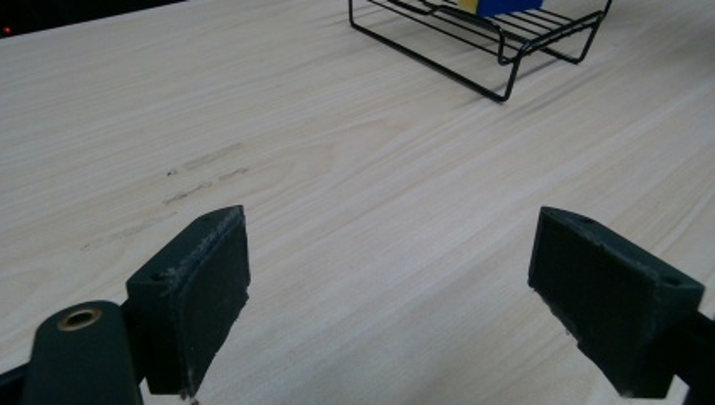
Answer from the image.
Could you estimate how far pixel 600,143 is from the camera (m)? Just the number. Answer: 0.250
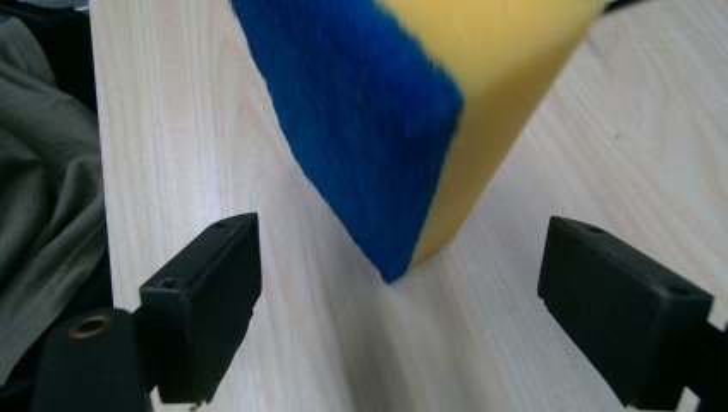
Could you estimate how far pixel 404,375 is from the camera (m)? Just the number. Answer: 0.136
